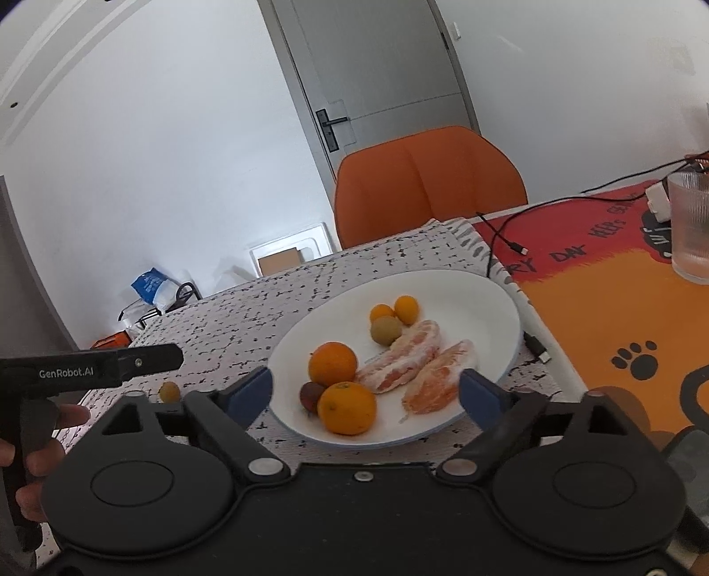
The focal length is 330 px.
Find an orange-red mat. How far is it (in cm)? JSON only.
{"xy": [621, 301], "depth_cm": 24.1}
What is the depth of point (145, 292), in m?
1.700
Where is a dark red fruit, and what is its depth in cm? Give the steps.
Position in the image: (311, 395)
Opposite edges: (305, 410), (314, 382)
Size in pixels = √((314 − 305)² + (410 − 382)²) = 29 px
Actual size ≈ 2.2 cm
Depth = focal length × actual size ÷ size in pixels = 330 × 2.2 ÷ 29 = 25.0 cm
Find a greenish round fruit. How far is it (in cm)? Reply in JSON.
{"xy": [386, 331], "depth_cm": 28.6}
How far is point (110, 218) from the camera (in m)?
1.699
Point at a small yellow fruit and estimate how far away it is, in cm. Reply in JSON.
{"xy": [169, 391], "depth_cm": 31.4}
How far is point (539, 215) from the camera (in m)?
0.470
